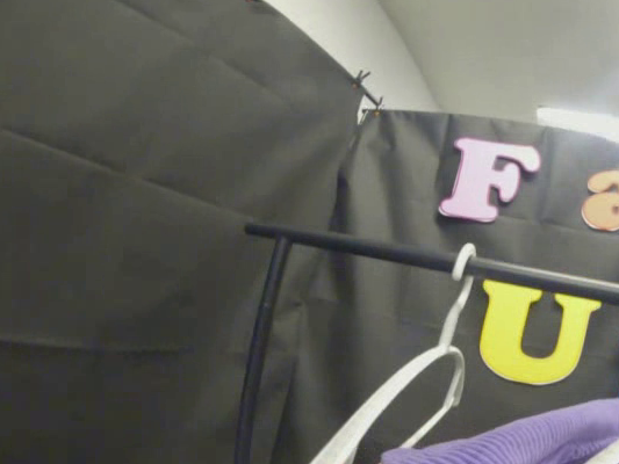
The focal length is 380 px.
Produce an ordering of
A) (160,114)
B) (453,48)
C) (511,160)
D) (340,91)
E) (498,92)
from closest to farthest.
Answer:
(160,114)
(511,160)
(340,91)
(453,48)
(498,92)

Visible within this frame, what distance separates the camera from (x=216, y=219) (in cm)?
91.2

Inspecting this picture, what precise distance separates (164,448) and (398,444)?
1.988 ft

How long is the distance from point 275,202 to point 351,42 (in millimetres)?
1401

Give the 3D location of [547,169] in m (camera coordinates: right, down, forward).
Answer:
(0.742, -0.254, 0.997)

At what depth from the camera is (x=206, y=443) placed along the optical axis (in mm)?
787

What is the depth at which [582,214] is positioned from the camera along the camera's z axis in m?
0.89

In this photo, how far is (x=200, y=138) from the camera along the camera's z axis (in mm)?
872

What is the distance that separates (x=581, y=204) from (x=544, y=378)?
61.2 cm

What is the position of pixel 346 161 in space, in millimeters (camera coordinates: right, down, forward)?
(120, -279, 1268)

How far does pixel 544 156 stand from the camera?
3.357ft

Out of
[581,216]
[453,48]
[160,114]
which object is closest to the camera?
[160,114]

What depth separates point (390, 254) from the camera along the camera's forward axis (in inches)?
12.62

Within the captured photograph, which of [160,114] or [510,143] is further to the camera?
[510,143]

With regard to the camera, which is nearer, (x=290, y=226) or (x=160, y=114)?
(x=290, y=226)

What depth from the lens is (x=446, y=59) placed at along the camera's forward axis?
2590mm

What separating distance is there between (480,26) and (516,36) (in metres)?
0.27

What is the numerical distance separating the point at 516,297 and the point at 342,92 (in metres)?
1.03

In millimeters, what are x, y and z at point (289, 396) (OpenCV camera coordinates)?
(-76, 512, 944)

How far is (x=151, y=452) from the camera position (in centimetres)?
67.8

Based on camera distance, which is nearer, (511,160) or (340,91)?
(511,160)

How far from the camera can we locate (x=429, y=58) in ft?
8.70

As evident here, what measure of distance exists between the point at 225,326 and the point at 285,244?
60.2 centimetres
